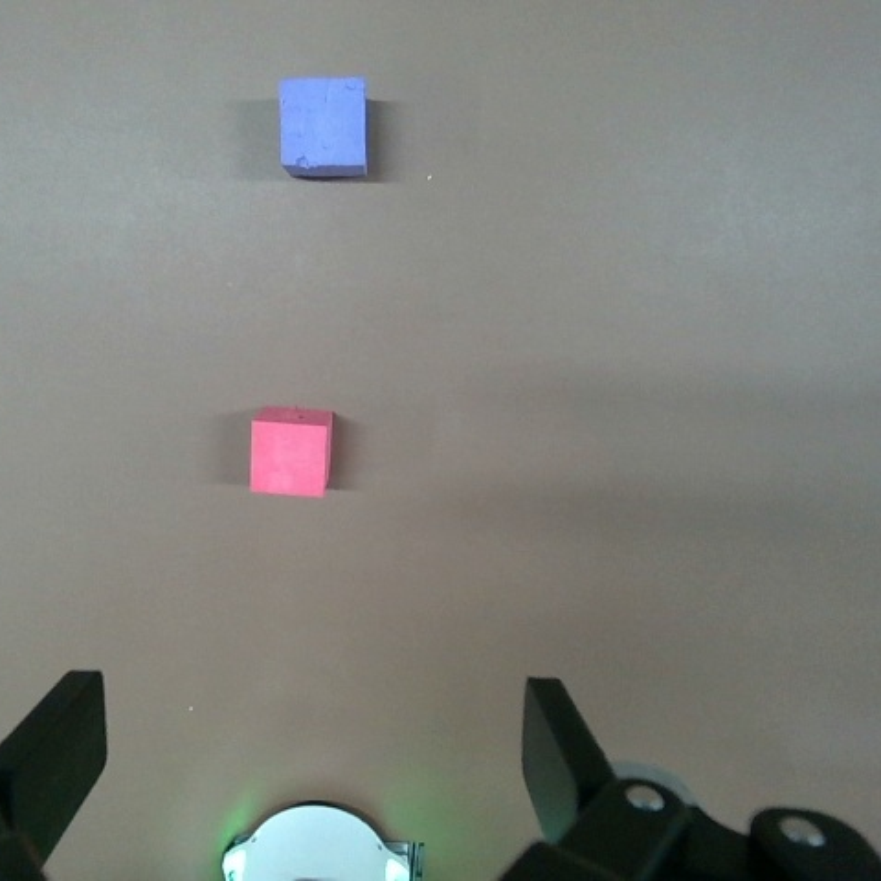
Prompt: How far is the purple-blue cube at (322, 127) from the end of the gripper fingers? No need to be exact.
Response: Right now, the purple-blue cube at (322, 127) is 45 cm from the gripper tips.

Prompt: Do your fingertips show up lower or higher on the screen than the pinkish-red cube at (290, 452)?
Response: In the image, the fingertips appear lower than the pinkish-red cube at (290, 452).

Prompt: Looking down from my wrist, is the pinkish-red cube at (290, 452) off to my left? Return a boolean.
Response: true

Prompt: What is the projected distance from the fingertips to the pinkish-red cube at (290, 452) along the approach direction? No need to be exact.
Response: The axial distance from the jaws to the pinkish-red cube at (290, 452) is 40 cm.

